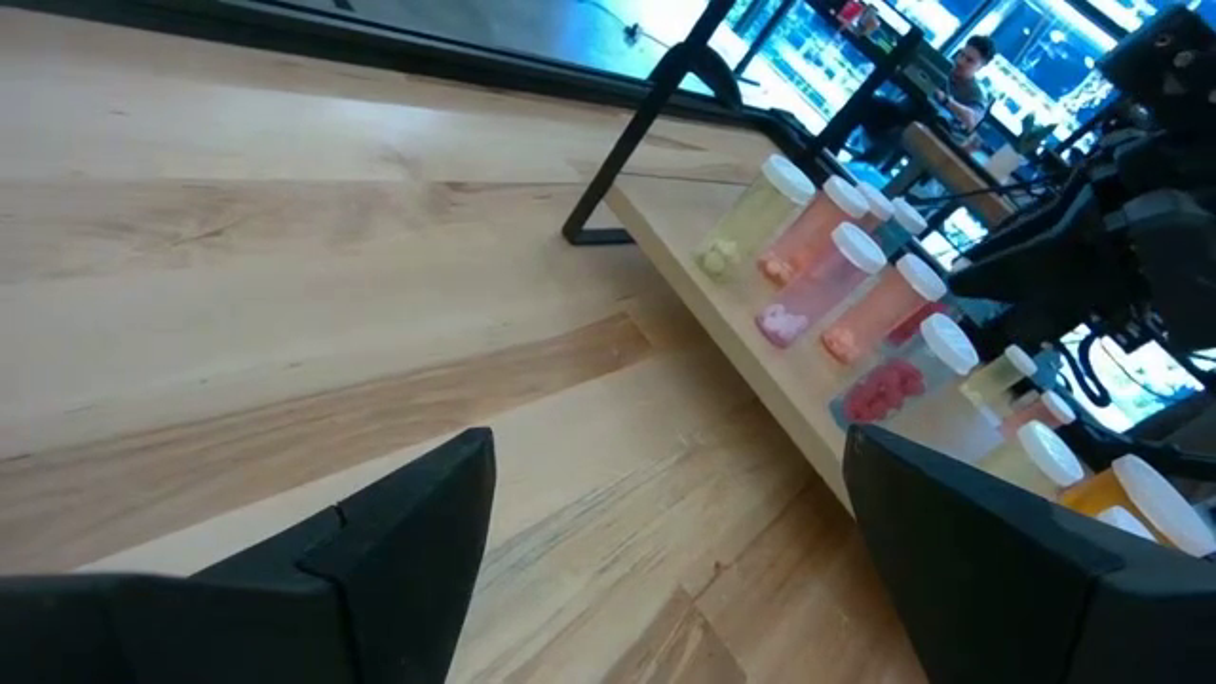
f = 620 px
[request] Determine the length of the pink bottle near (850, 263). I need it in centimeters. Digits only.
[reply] 6.5
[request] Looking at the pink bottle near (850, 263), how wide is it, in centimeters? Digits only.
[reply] 2.2
